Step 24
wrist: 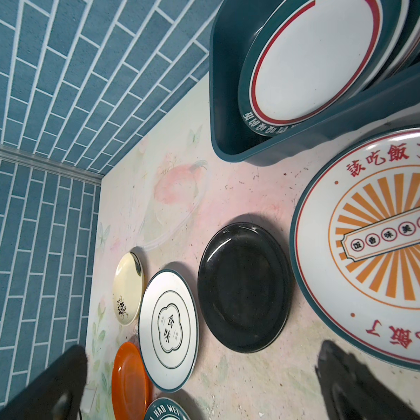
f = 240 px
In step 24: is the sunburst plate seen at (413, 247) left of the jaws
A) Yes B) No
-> B
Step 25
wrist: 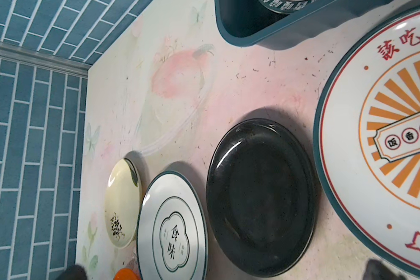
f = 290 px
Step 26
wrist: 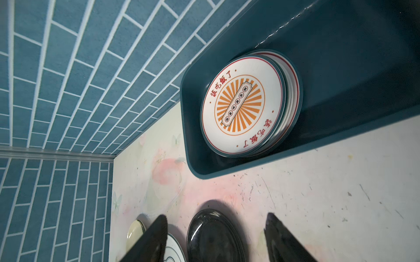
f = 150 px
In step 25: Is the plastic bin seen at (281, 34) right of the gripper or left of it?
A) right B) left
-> A
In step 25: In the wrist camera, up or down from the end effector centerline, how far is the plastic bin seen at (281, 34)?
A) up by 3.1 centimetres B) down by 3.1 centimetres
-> A
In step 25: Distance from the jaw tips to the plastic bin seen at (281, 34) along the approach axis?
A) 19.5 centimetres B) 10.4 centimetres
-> A
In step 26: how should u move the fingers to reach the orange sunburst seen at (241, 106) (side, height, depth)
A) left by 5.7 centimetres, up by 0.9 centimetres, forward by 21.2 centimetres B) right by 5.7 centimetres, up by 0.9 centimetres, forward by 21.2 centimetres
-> B
